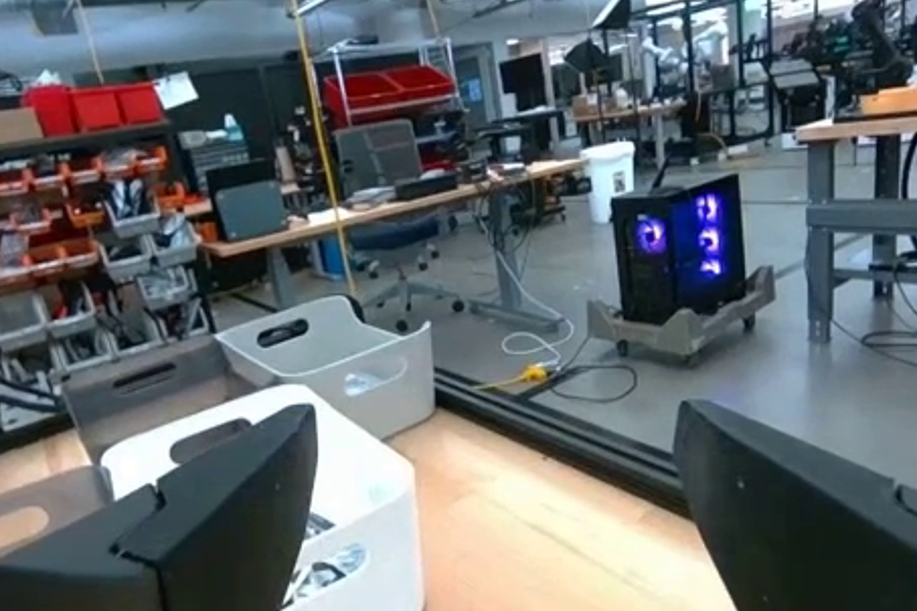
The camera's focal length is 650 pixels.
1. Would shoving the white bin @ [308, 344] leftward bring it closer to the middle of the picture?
no
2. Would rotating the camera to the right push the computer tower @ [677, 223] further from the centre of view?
no
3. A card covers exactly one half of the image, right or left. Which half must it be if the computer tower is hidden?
right
